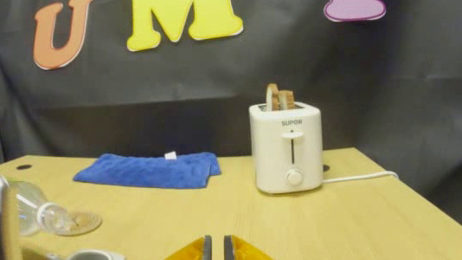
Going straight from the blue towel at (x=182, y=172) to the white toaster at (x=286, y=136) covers 28.9 cm.
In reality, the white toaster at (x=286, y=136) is 12.5 cm wide.
